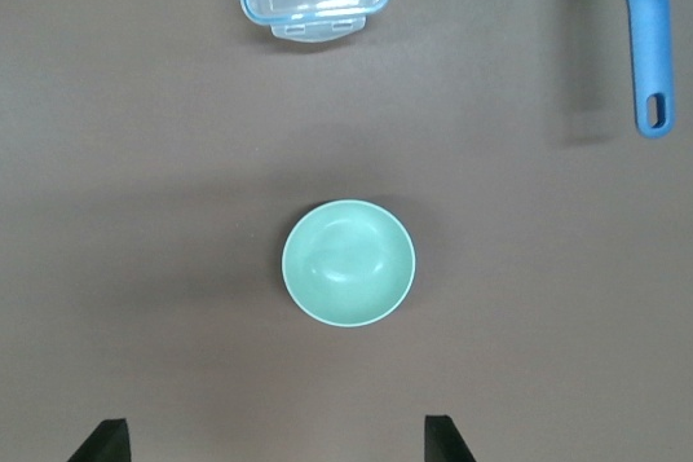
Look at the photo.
### Please state the horizontal and vertical adjustment that aligns the gripper's axis with the green bowl at (349, 254). Measure in metres. Digits only. Use signs: + is right and down.
(0.057, -0.004)

### the depth at the green bowl at (349, 254) in metres? Digits only.
0.546

